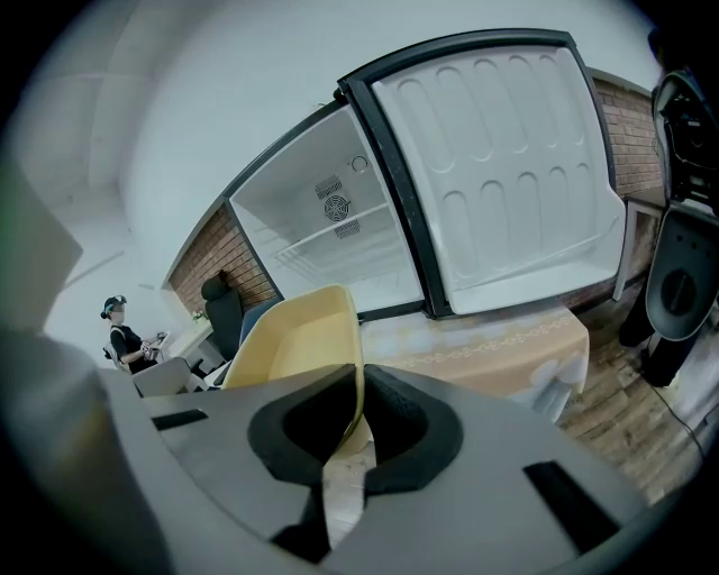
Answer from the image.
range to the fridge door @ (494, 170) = 18.5 cm
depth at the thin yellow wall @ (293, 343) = 19.3 cm
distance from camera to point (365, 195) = 49.6 cm
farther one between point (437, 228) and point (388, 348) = point (388, 348)
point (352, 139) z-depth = 35.4 cm
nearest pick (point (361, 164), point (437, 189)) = point (437, 189)
